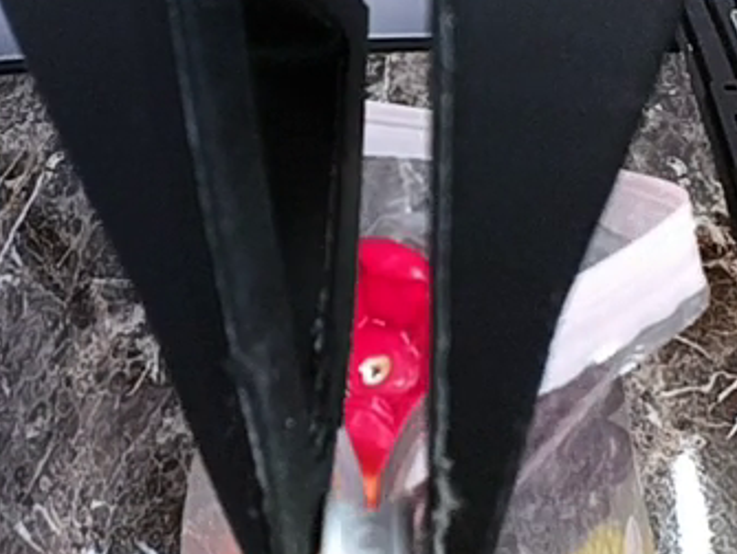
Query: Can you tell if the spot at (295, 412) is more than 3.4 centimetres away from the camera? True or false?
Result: True.
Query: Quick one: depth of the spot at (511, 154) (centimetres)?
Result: 4.5 centimetres.
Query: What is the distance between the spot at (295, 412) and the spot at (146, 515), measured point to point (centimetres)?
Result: 36.3 centimetres.
